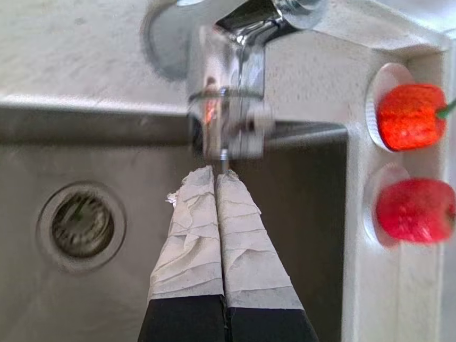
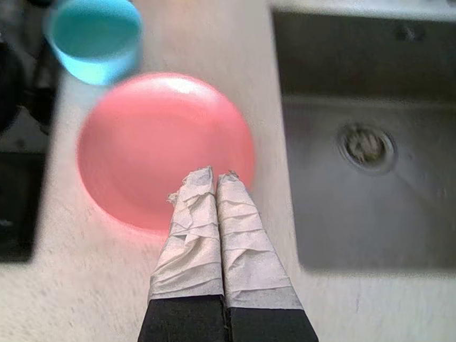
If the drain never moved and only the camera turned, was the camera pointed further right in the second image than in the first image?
No.
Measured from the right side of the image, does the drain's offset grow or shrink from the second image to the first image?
Grow.
